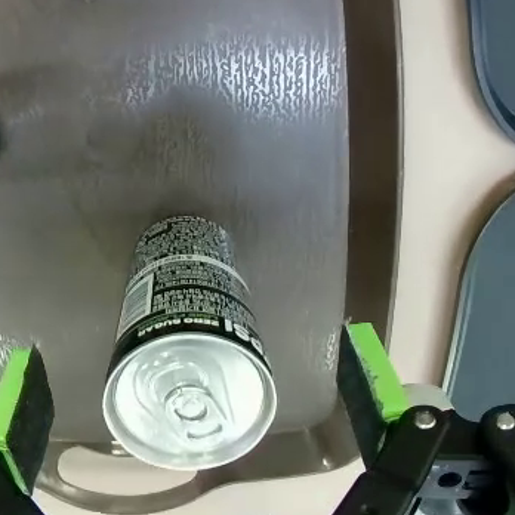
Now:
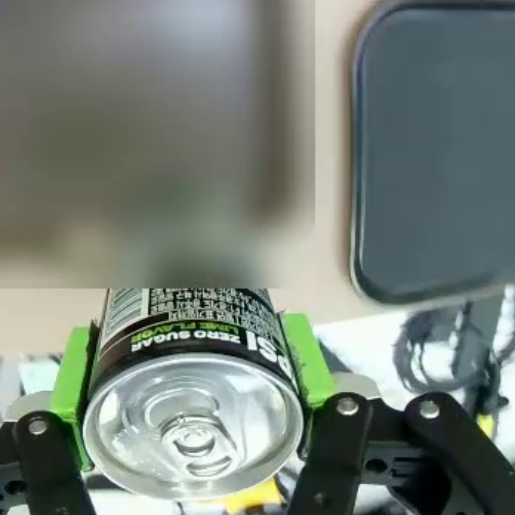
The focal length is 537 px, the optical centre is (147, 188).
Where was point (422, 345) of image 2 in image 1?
hidden
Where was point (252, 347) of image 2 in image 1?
on the gripper
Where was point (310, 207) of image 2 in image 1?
hidden
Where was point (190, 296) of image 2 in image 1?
on the gripper
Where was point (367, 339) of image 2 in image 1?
hidden
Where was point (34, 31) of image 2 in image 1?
[29, 212]
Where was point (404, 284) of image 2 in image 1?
hidden
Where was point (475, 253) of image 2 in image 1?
out of view
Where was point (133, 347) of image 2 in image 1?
on the gripper
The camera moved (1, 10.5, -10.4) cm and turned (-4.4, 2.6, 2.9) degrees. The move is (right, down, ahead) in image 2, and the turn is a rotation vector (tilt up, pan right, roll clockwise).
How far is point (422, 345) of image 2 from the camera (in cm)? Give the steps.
Same point in image 1: hidden, so can't triangulate
Depth by eye ≈ 62.3 cm
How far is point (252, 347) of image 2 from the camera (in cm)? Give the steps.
Same point in image 1: it moves with the camera, so can't triangulate
Depth by eye ≈ 10.6 cm
